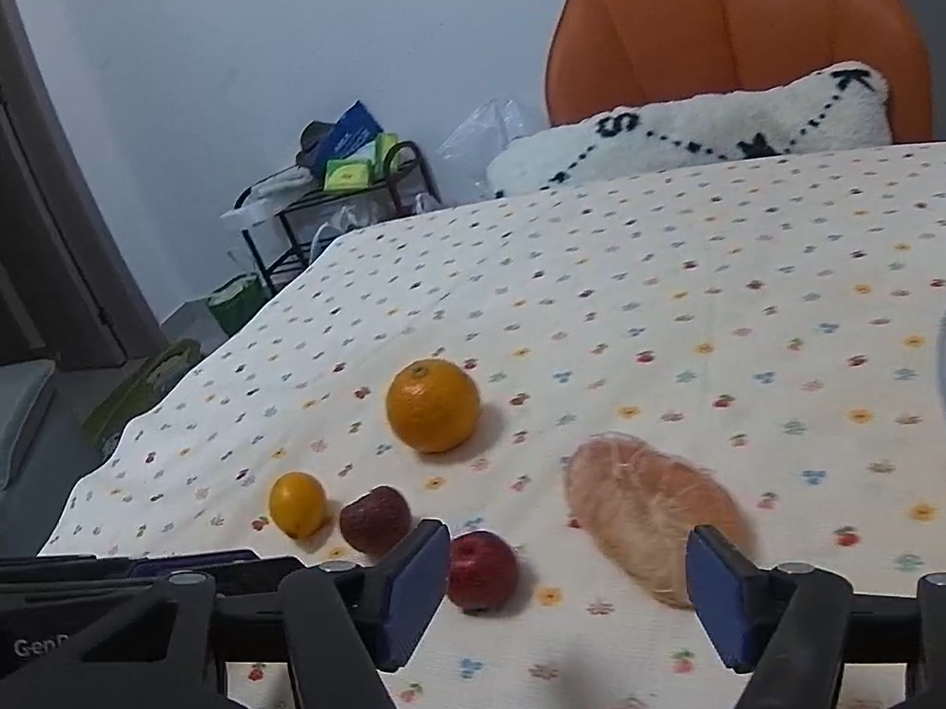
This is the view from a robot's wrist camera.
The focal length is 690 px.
A person faces the camera. To push the peeled segment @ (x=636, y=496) toward the round fruit @ (x=431, y=397), which way should they slide it, their left or right?
right

A horizontal scan of the image sees the peeled segment before the round fruit @ (x=431, y=397). At which edge, left or right, does the scan finish?
left

